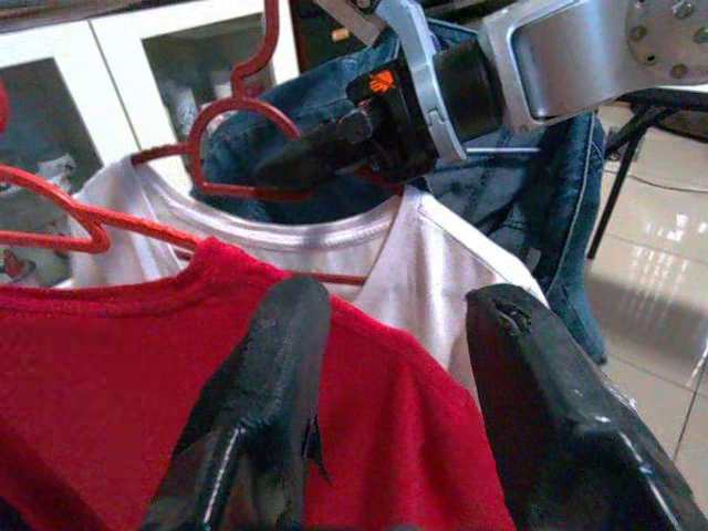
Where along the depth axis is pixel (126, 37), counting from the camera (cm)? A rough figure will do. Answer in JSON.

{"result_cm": 64}

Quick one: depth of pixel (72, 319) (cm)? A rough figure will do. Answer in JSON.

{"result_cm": 22}

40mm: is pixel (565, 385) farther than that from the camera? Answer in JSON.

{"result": true}

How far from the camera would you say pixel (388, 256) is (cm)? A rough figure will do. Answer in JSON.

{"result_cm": 30}

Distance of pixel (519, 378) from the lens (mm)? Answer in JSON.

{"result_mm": 72}

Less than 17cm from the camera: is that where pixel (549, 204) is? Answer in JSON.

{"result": false}

